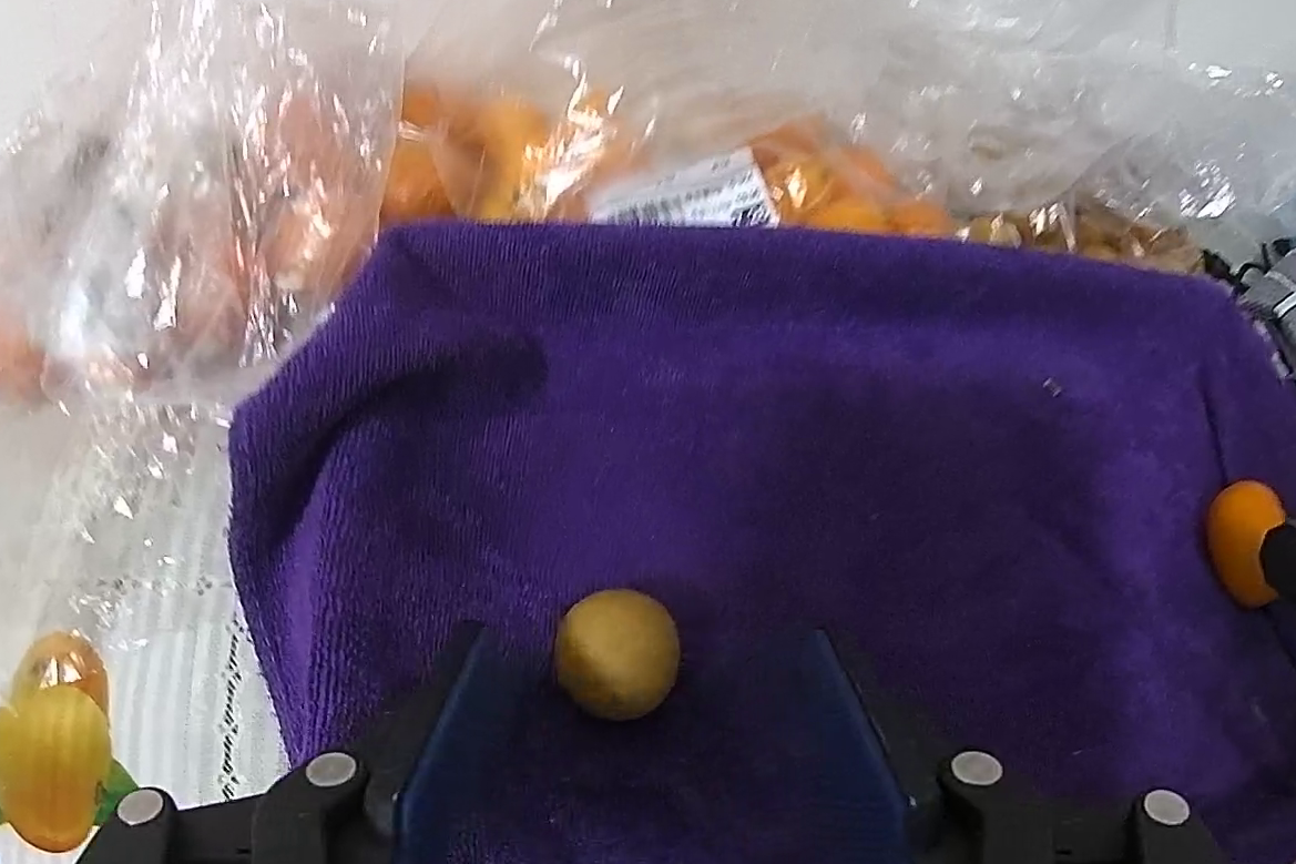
The purple towel at pixel column 956, row 456 and the small round brownish-green fruit at pixel column 618, row 651: which of them is farther from the lens? Answer: the purple towel
width of the small round brownish-green fruit at pixel column 618, row 651? Answer: about 2.5 cm
What is the true 3D distance from the small round brownish-green fruit at pixel column 618, row 651 to the purple towel at pixel column 956, row 456? Answer: about 12.0 cm
